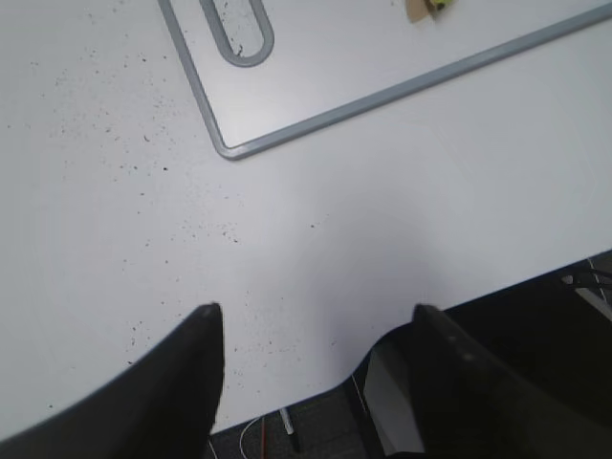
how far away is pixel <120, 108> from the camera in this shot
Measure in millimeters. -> 334
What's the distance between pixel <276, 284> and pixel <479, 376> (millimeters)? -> 252
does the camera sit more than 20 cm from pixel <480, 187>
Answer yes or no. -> Yes
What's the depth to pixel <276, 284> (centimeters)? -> 32.9
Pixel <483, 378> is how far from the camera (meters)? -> 0.083
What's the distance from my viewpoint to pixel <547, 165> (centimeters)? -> 32.0
